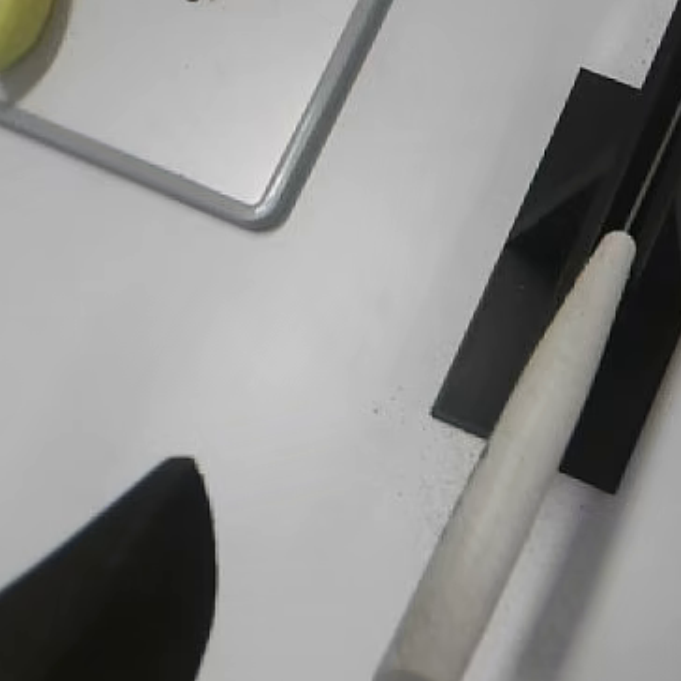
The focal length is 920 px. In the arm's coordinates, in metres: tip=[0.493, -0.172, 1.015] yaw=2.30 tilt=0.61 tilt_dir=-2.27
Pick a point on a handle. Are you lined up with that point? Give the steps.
Handle: at (511, 485)
Spot straight below the gripper: (490, 517)
Offset right in the picture ~ 0.005 m
Offset up in the picture ~ 0.007 m
Picture right, in the arm's axes = (cos(yaw), sin(yaw)) = (cos(2.30), sin(2.30)) = (-0.666, 0.746)
Picture up, in the arm's axes = (-sin(yaw), cos(yaw)) = (-0.746, -0.666)
Move = offset right * picture right + offset up * picture up = 0.005 * (-0.666, 0.746) + 0.007 * (-0.746, -0.666) = (-0.009, -0.001) m
Target = tip + move = (0.493, -0.172) + (-0.009, -0.001) = (0.484, -0.173) m
Length of the move = sqrt((-0.009)**2 + (-0.001)**2) = 0.009 m
Lined up (within 0.02 m)? 0.009 < 0.02, so yes
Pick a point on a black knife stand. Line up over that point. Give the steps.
Black knife stand: at (678, 311)
Spot straight below the gripper: (490, 517)
Offset right in the picture ~ 0.067 m
Offset up in the picture ~ 0.075 m
Picture right, in the arm's axes = (cos(yaw), sin(yaw)) = (cos(2.30), sin(2.30)) = (-0.666, 0.746)
Picture up, in the arm's axes = (-sin(yaw), cos(yaw)) = (-0.746, -0.666)
Move = offset right * picture right + offset up * picture up = 0.067 * (-0.666, 0.746) + 0.075 * (-0.746, -0.666) = (-0.101, 0.000) m
Target = tip + move = (0.493, -0.172) + (-0.101, 0.000) = (0.392, -0.172) m
Length of the move = sqrt((-0.101)**2 + 0.000**2) = 0.101 m
Lined up already (within 0.02 m)? 0.101 >= 0.02, so no
